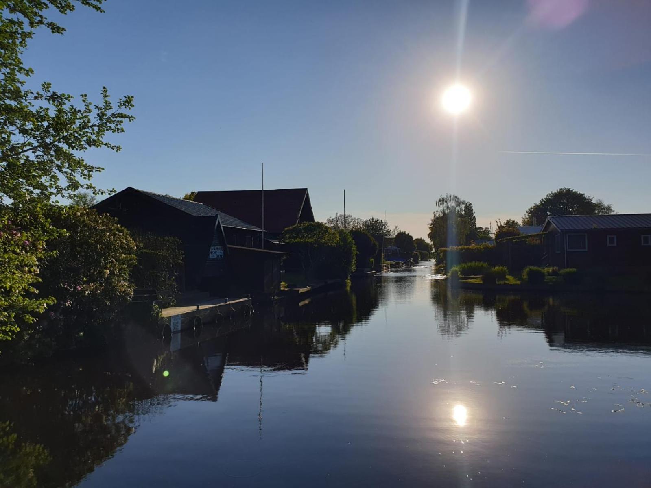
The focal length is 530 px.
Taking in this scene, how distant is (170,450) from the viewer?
10.0 metres

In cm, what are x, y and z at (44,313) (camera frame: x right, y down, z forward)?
(-936, 232, 1772)

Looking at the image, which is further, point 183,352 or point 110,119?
point 183,352

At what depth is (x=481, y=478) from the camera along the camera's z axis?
28.4 feet

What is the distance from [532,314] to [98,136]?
24.8 meters

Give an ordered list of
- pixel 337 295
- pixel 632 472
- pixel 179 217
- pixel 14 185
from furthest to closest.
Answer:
pixel 337 295, pixel 179 217, pixel 14 185, pixel 632 472

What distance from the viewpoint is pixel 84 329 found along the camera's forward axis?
20078mm

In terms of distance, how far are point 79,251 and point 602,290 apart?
38249 mm

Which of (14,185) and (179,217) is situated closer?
(14,185)

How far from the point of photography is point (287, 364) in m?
17.7

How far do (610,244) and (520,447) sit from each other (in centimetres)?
4387

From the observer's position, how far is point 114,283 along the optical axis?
66.6 ft

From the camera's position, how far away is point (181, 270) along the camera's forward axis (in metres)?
31.7

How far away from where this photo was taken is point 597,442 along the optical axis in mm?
10156

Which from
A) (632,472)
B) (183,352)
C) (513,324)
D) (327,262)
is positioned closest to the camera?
(632,472)

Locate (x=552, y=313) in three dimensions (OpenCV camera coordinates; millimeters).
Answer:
(12586, 3849, 29516)

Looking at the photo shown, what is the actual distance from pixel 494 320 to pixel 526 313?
11.7 ft

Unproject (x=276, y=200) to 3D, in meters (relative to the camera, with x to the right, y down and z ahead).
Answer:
(-6.20, -5.48, 66.69)

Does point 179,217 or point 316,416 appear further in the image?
point 179,217

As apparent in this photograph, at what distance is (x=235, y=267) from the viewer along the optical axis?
3759cm

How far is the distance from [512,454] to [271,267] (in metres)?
29.8

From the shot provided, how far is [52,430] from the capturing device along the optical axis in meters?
11.3

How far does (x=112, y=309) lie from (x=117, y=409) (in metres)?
8.84
